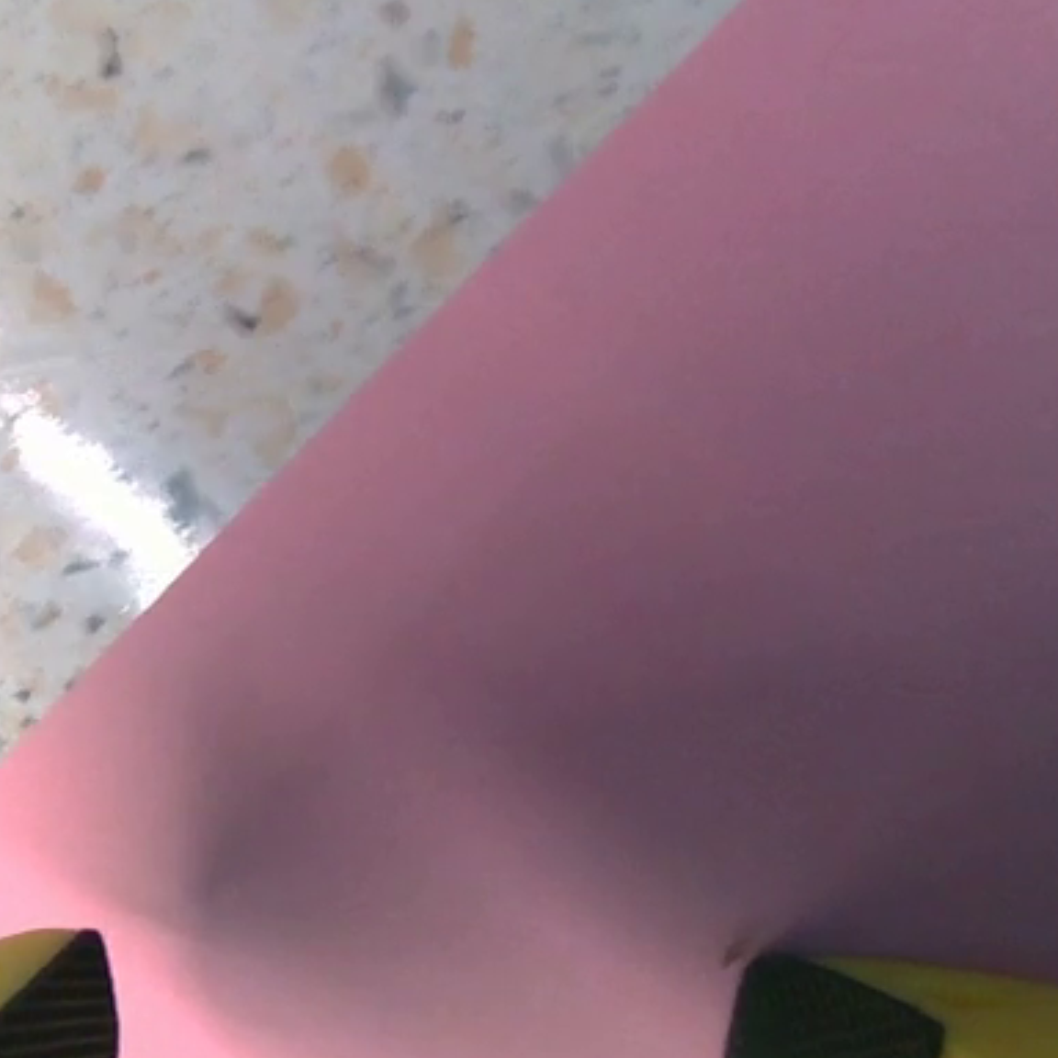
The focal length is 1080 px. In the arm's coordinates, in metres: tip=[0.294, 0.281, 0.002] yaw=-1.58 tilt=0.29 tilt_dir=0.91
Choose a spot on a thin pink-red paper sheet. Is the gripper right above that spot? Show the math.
Thin pink-red paper sheet: pixel (808, 563)
Spot straight below the gripper: (463, 966)
Offset right in the image ≈ 0.026 m
Offset up in the image ≈ 0.039 m
Image right, in the arm's axes = (cos(yaw), sin(yaw)) = (cos(-1.58), sin(-1.58)) = (-0.009, -1.000)
Image up, in the arm's axes = (-sin(yaw), cos(yaw)) = (1.000, -0.009)
Move = offset right · image right + offset up · image up = 0.026 · (-0.009, -1.000) + 0.039 · (1.000, -0.009) = (0.039, -0.026) m
New position = tip + move = (0.294, 0.281) + (0.039, -0.026) = (0.333, 0.255) m
Length of the move = √(0.039² + (-0.026)²) = 0.047 m
Lined up (within 0.02 m)? 0.047 ≥ 0.02, so no
